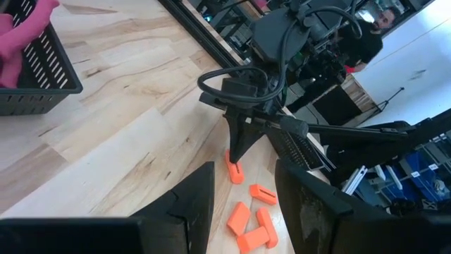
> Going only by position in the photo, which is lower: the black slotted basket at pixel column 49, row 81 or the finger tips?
In the photo, the finger tips appear lower than the black slotted basket at pixel column 49, row 81.
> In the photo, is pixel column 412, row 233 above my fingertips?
No.
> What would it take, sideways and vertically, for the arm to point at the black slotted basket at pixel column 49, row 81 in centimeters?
Move 18.7 centimetres to the left and 2.4 centimetres up to align with the black slotted basket at pixel column 49, row 81.
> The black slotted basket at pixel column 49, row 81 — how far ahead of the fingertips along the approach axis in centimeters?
13.0 centimetres ahead.
